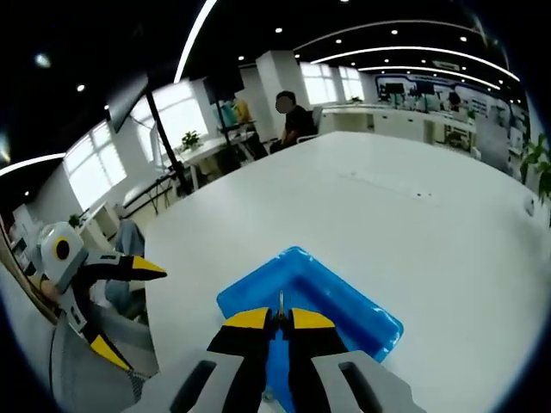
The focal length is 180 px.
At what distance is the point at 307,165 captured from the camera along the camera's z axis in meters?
0.61

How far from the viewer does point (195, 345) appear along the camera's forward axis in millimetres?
189

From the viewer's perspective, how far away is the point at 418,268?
202 millimetres

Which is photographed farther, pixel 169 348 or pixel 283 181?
pixel 283 181

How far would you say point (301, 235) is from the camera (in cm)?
33.0

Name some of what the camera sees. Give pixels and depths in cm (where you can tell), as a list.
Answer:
- tweezers [280,303]
- container [344,305]: 17.8 cm

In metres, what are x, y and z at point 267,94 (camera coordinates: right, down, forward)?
(-0.232, -2.752, 3.286)

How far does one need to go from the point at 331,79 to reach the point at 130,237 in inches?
232.56

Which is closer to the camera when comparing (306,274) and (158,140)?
(306,274)

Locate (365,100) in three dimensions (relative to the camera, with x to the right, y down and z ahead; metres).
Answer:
(2.955, -4.056, 4.649)

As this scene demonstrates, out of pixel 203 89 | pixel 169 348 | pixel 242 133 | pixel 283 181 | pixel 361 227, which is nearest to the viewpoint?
pixel 169 348

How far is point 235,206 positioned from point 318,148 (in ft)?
1.66

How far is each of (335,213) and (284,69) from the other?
388.2 cm

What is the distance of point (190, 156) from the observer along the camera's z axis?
1.99 metres

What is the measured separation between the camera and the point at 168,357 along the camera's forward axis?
171 millimetres

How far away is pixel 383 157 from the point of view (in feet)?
1.77

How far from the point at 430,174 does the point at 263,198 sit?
50.6 cm

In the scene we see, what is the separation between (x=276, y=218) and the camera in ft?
1.28
